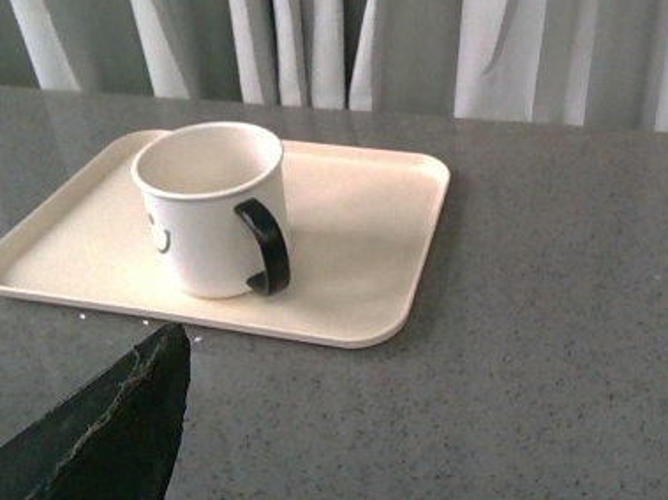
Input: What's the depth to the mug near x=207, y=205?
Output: 431 mm
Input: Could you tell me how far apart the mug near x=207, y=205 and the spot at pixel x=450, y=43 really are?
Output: 329 mm
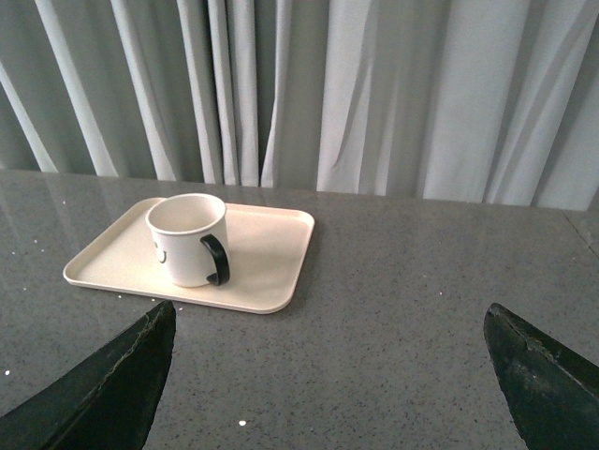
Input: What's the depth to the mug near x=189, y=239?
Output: 421 mm
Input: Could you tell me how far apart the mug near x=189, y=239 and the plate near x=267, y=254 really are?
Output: 133 mm
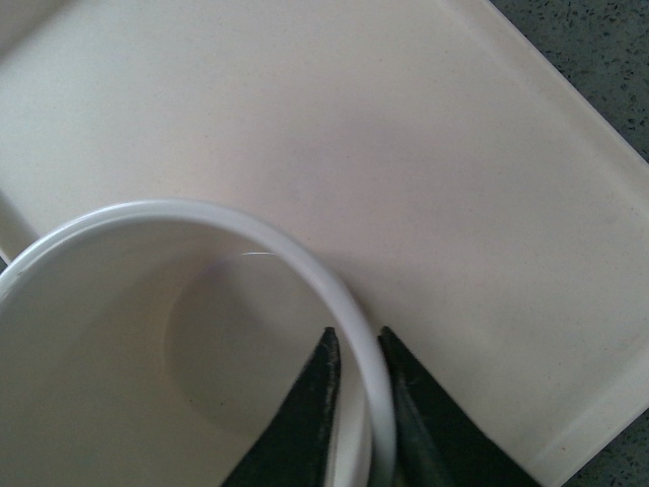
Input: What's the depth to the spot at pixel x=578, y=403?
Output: 163 mm
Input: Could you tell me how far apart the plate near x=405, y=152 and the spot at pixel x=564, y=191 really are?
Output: 70 mm
